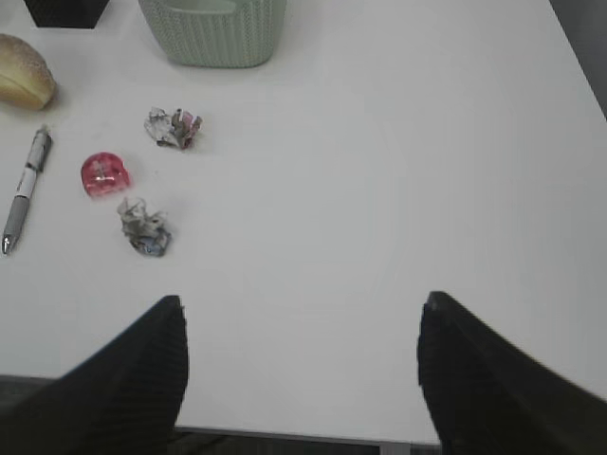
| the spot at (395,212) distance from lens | 40.9 centimetres. |
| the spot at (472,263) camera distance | 38.0 centimetres. |
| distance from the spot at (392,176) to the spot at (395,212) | 4.2 centimetres. |
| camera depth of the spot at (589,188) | 42.6 centimetres. |
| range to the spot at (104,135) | 46.5 centimetres. |
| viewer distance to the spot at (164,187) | 42.5 centimetres. |
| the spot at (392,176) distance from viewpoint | 43.4 centimetres. |
